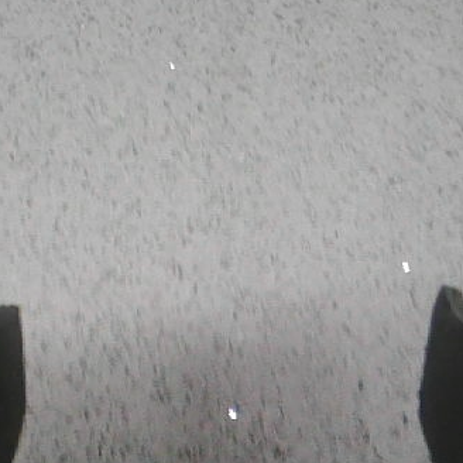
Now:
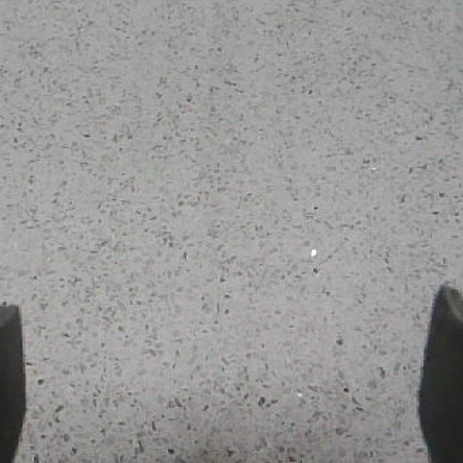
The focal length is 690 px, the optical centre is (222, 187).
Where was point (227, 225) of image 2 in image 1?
[241, 256]
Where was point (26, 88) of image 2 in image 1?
[22, 96]
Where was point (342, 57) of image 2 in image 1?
[366, 57]
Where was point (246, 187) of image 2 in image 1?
[261, 209]
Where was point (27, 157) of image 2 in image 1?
[25, 176]
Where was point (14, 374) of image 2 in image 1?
on the gripper
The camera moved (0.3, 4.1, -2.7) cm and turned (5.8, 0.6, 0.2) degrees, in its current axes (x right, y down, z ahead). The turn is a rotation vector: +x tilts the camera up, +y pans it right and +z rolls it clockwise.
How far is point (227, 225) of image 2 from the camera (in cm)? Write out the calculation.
Same point in image 1: (241, 256)
Lens distortion: small
Without the rotation = (241, 256) rotated by (-5.8, -0.6, -0.2) degrees = (234, 327)
Parallax in y = 327 - 225 = 102 px
Pixels from centre = 327 - 187 = 140 px
Depth = (focal length · move down - pixels from centre · move ahead) / parallax = (690 · 4.1 - 140 · (-2.7)) / 102 = (2829 - (-378)) / 102 = 3207 / 102 = 31.4 cm
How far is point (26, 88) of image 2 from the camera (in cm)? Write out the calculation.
Same point in image 1: (22, 96)
Lens distortion: small
Without the rotation = (22, 96) rotated by (-5.8, -0.6, -0.2) degrees = (16, 167)
Parallax in y = 167 - 88 = 79 px
Pixels from centre = 167 - 187 = -20 px
Depth = (focal length · move down - pixels from centre · move ahead) / parallax = (690 · 4.1 - (-20) · (-2.7)) / 79 = (2829 - 54) / 79 = 2775 / 79 = 35.1 cm
